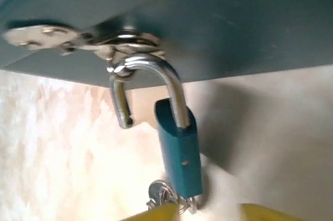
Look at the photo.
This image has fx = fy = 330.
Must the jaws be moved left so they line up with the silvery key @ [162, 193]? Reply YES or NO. YES
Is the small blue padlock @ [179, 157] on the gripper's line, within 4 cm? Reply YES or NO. YES
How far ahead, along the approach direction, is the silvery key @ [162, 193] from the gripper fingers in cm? 3.5 cm
